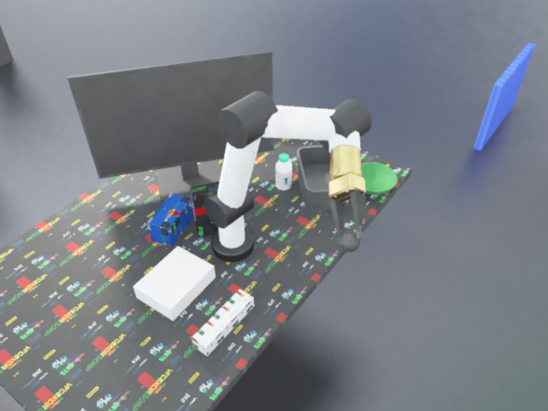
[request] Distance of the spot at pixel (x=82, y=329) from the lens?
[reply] Around 1.25 m.
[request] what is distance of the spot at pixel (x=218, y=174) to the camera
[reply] I'd estimate 1.68 m.
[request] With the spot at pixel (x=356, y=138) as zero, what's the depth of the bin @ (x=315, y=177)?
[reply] Estimated 0.54 m.
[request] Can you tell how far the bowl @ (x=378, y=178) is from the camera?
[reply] The camera is 1.66 m from the bowl @ (x=378, y=178).
